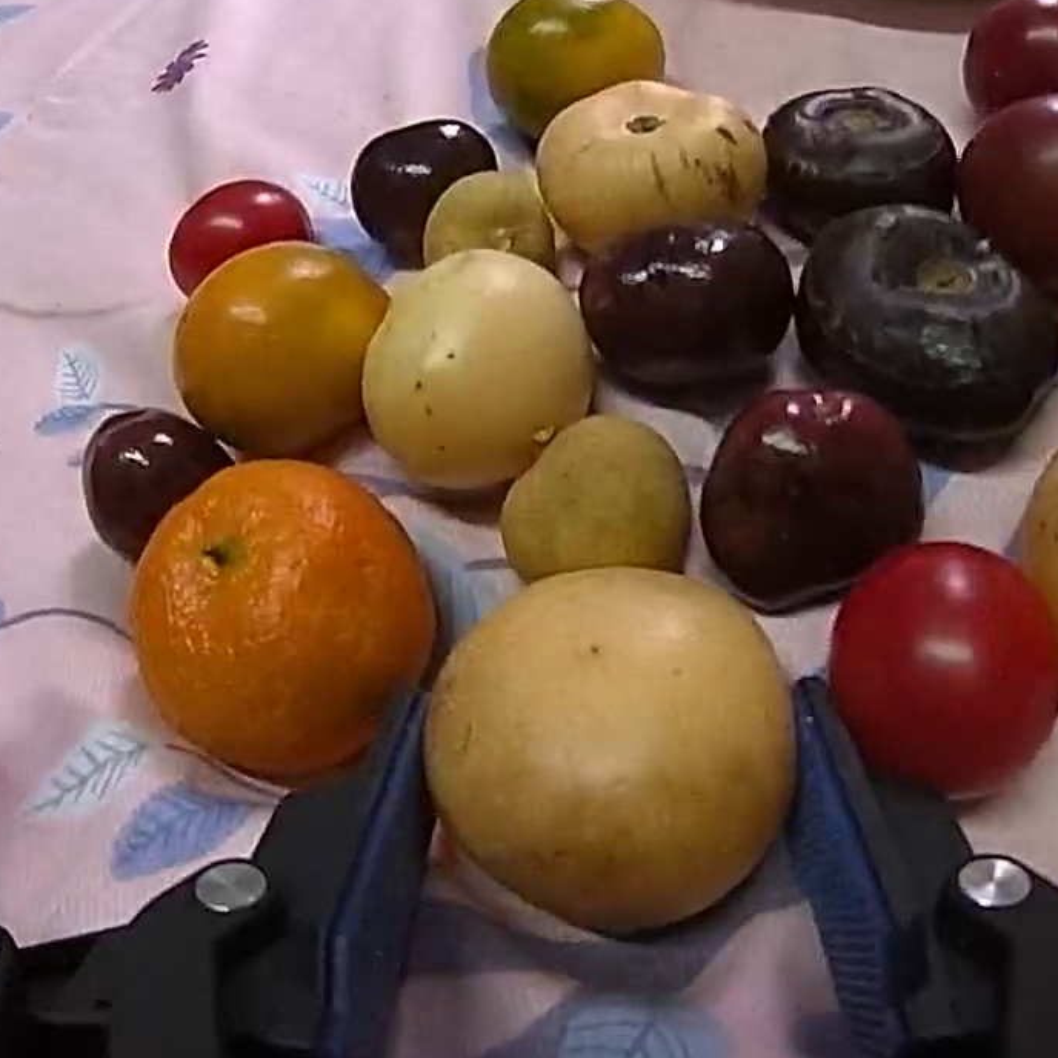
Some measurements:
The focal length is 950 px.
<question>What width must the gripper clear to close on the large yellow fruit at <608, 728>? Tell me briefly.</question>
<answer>0.041 m wide.</answer>
